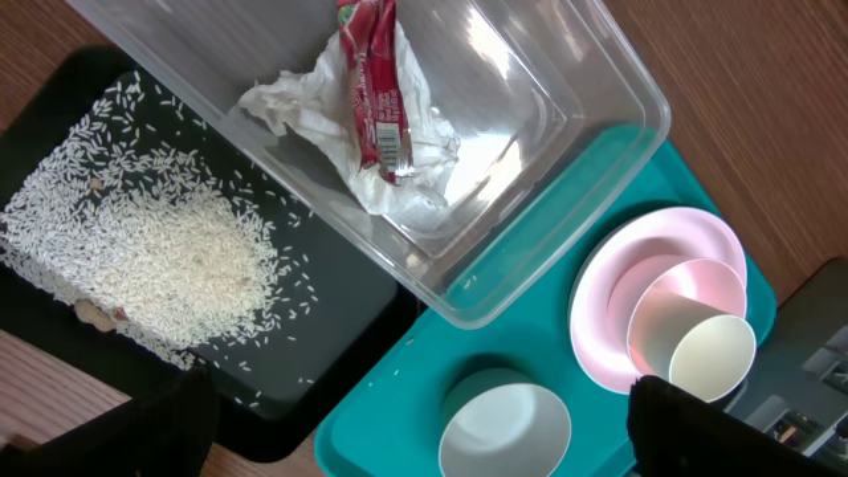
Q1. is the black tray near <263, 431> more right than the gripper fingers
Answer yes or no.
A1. No.

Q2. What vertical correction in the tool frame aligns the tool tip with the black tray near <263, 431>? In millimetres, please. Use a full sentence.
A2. Relative to where the jaws point in the wrist view, the black tray near <263, 431> is 230 millimetres down.

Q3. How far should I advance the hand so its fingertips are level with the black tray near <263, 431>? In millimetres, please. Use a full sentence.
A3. Along the gripper's pointing direction, the black tray near <263, 431> lies ahead of the fingertips by 180 millimetres.

